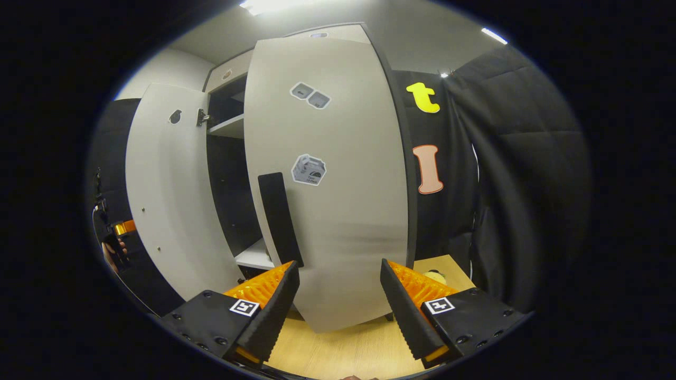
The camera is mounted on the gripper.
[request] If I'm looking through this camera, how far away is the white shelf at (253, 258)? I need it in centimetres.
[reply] about 41 cm
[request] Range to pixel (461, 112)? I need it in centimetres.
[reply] about 68 cm
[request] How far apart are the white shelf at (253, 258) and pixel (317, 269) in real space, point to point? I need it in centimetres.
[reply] about 23 cm
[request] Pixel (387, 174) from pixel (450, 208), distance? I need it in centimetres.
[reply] about 82 cm
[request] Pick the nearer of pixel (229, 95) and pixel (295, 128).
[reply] pixel (295, 128)
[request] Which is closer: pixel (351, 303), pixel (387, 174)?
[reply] pixel (387, 174)
